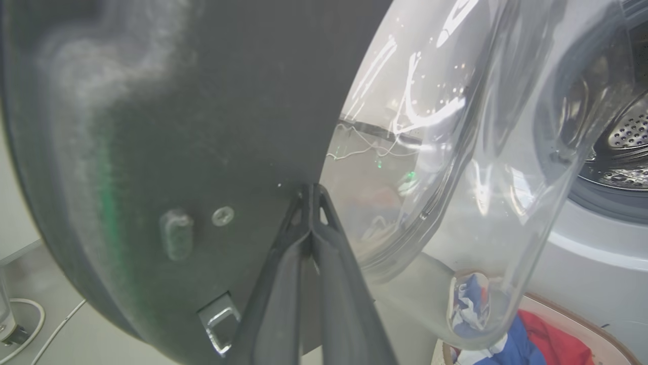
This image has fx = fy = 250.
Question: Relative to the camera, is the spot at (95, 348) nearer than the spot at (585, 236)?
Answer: no

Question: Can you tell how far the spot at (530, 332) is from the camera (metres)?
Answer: 0.436 meters

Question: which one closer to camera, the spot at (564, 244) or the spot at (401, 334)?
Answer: the spot at (564, 244)

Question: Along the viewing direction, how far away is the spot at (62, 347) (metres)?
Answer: 0.482 meters

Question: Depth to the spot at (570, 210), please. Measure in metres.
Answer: 0.404 meters

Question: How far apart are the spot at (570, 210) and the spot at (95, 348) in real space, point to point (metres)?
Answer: 0.954 meters

